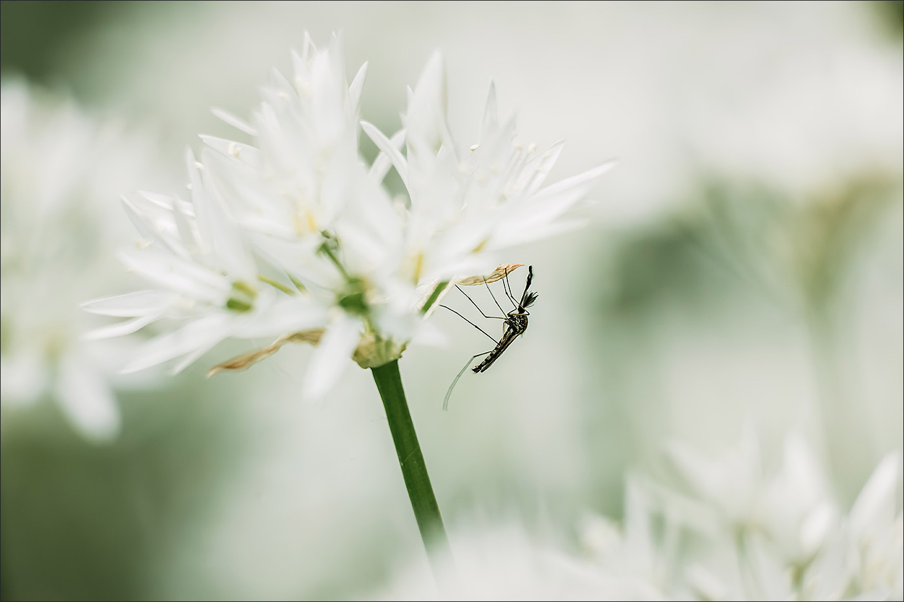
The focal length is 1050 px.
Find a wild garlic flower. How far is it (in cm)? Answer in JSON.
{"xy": [332, 225], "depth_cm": 9.0}
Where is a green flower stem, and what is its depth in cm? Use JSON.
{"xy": [412, 464], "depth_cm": 8.8}
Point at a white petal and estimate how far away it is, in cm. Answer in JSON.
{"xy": [181, 342], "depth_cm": 8.7}
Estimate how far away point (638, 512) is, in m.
0.125
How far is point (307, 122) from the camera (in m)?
0.094
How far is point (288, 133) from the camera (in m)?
0.094
